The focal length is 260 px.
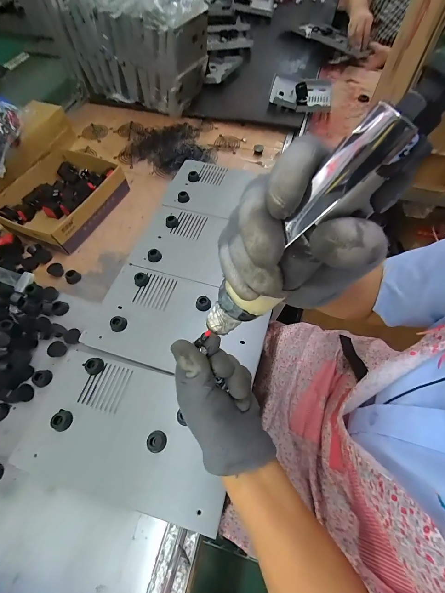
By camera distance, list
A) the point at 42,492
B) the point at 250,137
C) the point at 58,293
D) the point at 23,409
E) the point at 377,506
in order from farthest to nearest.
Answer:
the point at 250,137, the point at 58,293, the point at 23,409, the point at 42,492, the point at 377,506

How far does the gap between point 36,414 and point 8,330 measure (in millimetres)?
134

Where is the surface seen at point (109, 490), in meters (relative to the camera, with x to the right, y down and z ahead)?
(-0.138, 0.239, 0.314)

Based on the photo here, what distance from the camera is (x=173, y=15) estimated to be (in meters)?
0.52

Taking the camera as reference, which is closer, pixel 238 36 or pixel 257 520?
pixel 257 520

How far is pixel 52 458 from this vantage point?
1.070 feet

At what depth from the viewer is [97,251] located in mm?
498

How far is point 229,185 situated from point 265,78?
49.7 centimetres

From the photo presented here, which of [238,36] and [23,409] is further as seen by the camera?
[238,36]

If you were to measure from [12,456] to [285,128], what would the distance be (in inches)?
32.85

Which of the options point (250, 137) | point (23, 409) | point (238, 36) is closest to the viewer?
point (23, 409)

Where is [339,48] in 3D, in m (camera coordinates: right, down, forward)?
(0.352, -0.738, 0.780)

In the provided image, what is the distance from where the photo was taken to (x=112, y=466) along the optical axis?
0.32 m

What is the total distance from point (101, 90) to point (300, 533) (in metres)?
0.99

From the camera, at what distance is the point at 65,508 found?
1.008ft

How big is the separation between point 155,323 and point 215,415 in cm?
22.2

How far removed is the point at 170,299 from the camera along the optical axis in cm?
43.5

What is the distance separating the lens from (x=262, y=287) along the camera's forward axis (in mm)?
145

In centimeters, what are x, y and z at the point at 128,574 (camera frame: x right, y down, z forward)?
(-10.4, 31.0, 28.2)

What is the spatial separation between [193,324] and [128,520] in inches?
10.00

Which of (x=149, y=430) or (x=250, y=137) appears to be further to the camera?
(x=250, y=137)

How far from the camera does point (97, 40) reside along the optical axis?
62.5 centimetres

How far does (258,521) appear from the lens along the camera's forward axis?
21.7 centimetres
